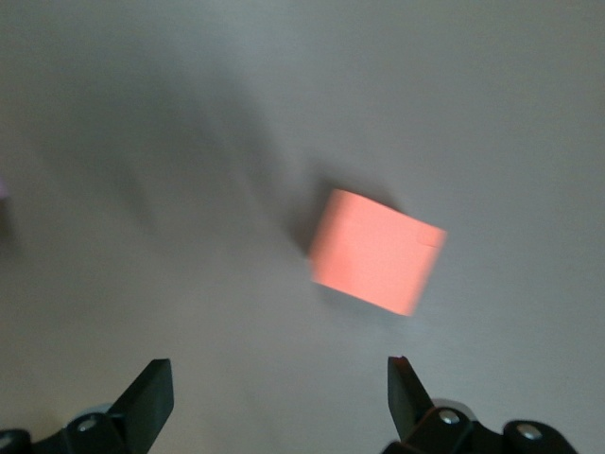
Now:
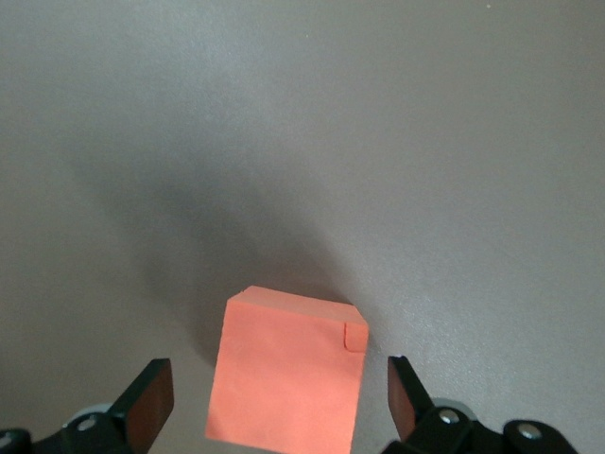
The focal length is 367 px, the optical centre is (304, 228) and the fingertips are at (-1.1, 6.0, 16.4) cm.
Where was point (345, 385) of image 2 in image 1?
[415, 263]
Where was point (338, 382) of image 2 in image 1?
[411, 260]
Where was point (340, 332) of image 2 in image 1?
[415, 232]
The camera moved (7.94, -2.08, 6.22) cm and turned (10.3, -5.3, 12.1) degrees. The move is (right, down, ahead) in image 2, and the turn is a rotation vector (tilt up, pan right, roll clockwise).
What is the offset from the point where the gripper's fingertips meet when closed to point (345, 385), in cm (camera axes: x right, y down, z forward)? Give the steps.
In image 1: (415, 263)
Lens distortion: small
Without the rotation = (415, 263) rotated by (-10.3, 5.3, -12.1) degrees = (469, 304)
Parallax in x = 469 - 345 = 124 px
Pixels from centre = 469 - 304 = 165 px
Depth = (focal length * move right - pixels from centre * move ahead) / parallax = (367 * 7.94 - 165 * 6.22) / 124 = (2913.98 - 1026.3) / 124 = 1887.68 / 124 = 15.2 cm
Right of the camera = (x - centre x) * depth / focal length = (345 - 304) * 15.2 / 367 = 1.7 cm
Down from the camera = (y - centre y) * depth / focal length = (385 - 228) * 15.2 / 367 = 6.5 cm
From the fingertips = (right, down, depth) - fingertips = (1.7, 6.5, 15.2) - (-1.1, 6.0, 16.4) = (2.8, 0.5, -1.2) cm
Is that point where the fingertips would close? maybe
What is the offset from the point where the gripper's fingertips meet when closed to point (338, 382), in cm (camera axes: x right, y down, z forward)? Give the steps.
In image 1: (411, 260)
Lens distortion: small
Without the rotation = (411, 260) rotated by (-10.3, 5.3, -12.1) degrees = (464, 301)
Parallax in x = 464 - 338 = 126 px
Pixels from centre = 464 - 304 = 160 px
Depth = (focal length * move right - pixels from centre * move ahead) / parallax = (367 * 7.94 - 160 * 6.22) / 126 = (2913.98 - 995.2) / 126 = 1918.78 / 126 = 15.2 cm
Right of the camera = (x - centre x) * depth / focal length = (338 - 304) * 15.2 / 367 = 1.4 cm
Down from the camera = (y - centre y) * depth / focal length = (382 - 228) * 15.2 / 367 = 6.4 cm
From the fingertips = (right, down, depth) - fingertips = (1.4, 6.4, 15.2) - (-1.1, 6.0, 16.4) = (2.5, 0.4, -1.2) cm
Is that point where the fingertips would close? maybe
